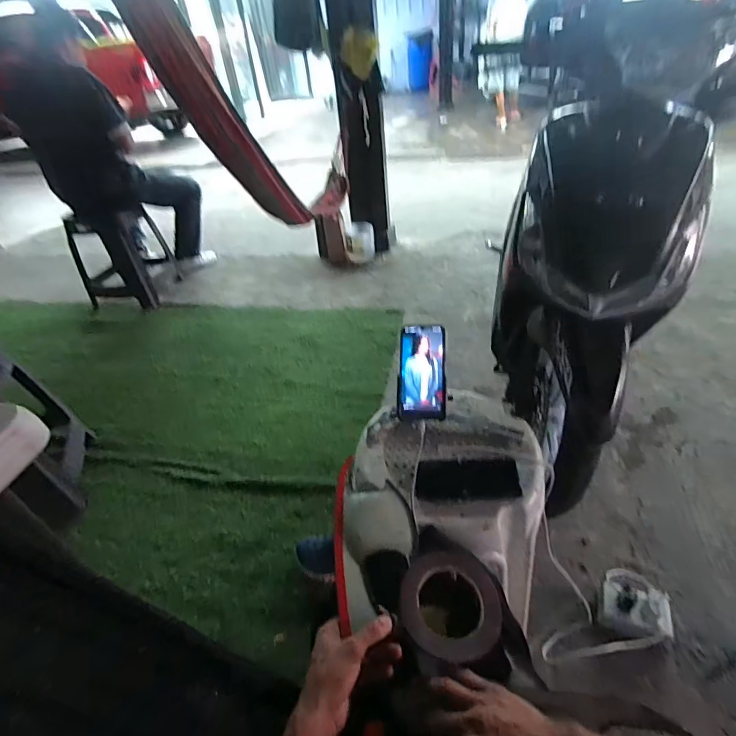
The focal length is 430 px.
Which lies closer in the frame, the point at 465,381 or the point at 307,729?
the point at 307,729

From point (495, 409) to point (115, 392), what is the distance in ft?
5.08

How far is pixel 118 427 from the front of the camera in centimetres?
153.2

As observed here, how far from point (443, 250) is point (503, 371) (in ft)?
4.81

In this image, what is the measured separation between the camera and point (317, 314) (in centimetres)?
194.1

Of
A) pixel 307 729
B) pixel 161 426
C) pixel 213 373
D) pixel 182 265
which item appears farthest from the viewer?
pixel 182 265

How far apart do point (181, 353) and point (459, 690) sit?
5.651 ft

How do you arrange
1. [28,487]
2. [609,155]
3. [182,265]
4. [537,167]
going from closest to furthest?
[609,155]
[537,167]
[28,487]
[182,265]

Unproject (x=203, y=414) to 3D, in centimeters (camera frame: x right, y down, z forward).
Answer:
(-57.9, 16.3, 150.1)

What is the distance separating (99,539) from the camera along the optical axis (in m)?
1.22

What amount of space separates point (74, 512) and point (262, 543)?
591mm

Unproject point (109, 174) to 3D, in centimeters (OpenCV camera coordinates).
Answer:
(-119.4, -89.6, 197.4)

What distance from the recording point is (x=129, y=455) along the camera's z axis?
1407 mm

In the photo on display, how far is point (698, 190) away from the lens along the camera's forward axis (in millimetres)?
773

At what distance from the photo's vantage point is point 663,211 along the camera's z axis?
0.74 meters

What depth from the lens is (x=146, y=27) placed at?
901 mm

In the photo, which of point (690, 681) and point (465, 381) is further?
point (465, 381)

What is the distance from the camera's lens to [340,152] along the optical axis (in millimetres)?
2131

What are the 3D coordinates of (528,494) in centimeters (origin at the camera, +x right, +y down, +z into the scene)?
(24.4, 19.3, 65.1)

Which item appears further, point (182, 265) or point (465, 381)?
point (182, 265)

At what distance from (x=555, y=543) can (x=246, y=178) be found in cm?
128.1

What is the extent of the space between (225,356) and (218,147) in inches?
34.48

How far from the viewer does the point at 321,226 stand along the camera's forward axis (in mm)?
2370
